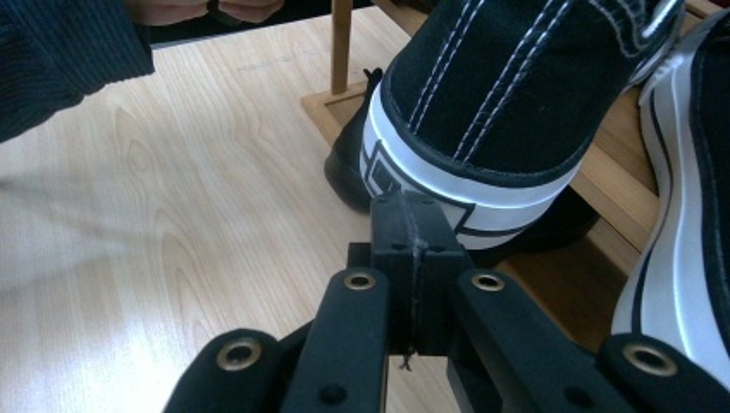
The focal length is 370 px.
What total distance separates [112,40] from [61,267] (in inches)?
8.50

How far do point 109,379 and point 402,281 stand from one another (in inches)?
10.90

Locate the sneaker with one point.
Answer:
[507,104]

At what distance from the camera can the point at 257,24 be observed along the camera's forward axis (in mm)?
539

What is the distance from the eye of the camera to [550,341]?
0.190ft

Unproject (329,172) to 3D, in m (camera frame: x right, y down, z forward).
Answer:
(-0.031, -0.032, 0.343)

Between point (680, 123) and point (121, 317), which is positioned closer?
point (680, 123)

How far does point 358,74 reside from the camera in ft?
1.59

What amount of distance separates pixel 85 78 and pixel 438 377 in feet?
0.97

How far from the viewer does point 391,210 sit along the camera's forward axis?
10.8 cm

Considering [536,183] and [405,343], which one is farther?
[536,183]

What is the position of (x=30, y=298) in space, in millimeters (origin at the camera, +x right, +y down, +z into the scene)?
(-256, 70, 285)

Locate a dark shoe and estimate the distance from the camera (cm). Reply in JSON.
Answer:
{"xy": [348, 176], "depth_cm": 32.6}

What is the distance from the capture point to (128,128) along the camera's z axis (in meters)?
0.39

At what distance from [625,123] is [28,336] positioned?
406mm

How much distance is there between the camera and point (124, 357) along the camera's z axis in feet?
0.88

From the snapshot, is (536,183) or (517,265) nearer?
(536,183)

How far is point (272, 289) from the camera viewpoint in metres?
0.31

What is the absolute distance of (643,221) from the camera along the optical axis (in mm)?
145
